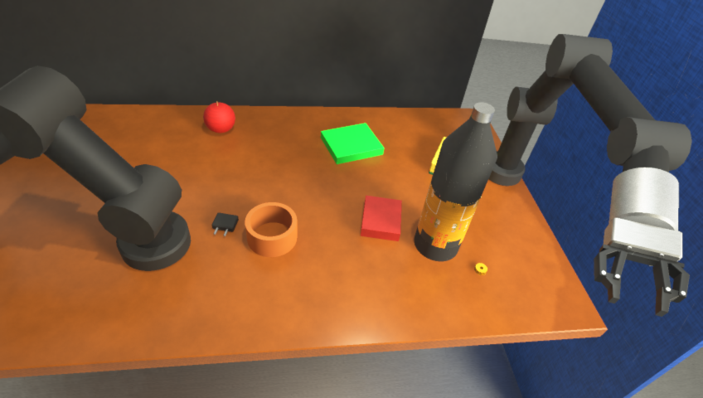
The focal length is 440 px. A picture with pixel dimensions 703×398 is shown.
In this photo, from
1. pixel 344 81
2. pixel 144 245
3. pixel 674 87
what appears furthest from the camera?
pixel 344 81

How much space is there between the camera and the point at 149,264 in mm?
733

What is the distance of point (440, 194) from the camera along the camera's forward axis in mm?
716

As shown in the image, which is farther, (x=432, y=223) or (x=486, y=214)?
(x=486, y=214)

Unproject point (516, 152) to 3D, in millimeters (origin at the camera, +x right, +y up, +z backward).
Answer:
(357, 99, -941)

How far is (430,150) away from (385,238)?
31.6cm

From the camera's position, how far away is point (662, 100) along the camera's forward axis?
0.886m

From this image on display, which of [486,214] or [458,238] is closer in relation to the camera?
[458,238]

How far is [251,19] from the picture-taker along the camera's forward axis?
1123 mm

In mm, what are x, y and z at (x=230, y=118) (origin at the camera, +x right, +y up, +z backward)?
(-280, 184, -1003)

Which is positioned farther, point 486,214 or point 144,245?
point 486,214

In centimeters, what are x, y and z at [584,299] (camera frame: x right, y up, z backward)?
(42.1, -18.2, -78.8)

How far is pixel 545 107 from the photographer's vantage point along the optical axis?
83.6cm

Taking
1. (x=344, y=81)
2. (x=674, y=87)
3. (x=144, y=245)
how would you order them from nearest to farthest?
(x=144, y=245), (x=674, y=87), (x=344, y=81)

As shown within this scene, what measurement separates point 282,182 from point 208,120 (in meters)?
0.234

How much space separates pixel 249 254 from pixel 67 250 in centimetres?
31.5

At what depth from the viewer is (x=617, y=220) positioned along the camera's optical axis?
545 millimetres

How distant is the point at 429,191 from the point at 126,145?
685 millimetres

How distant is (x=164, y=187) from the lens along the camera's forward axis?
0.707 m

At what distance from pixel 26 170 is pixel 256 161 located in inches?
18.16

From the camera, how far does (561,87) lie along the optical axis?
0.760m

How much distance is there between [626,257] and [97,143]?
0.738 meters

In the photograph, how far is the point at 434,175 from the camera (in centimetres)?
72.0
